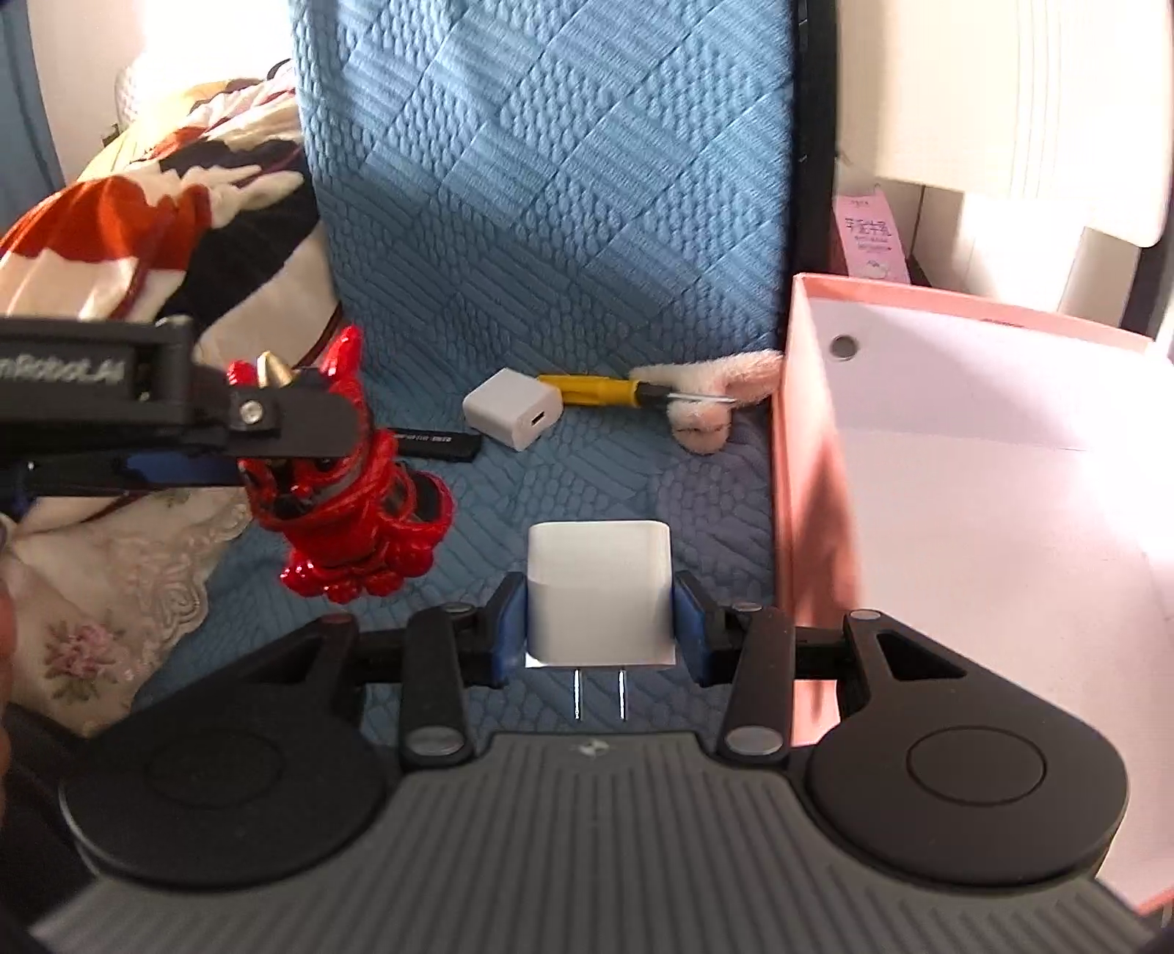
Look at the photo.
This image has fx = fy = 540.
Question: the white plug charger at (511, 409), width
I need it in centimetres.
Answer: 6.2 centimetres.

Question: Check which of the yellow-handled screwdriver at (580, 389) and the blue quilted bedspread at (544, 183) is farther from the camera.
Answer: The yellow-handled screwdriver.

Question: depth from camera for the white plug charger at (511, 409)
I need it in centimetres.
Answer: 37.3 centimetres.

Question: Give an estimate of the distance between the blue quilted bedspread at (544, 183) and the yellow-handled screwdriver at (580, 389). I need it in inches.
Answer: 5.9 inches.

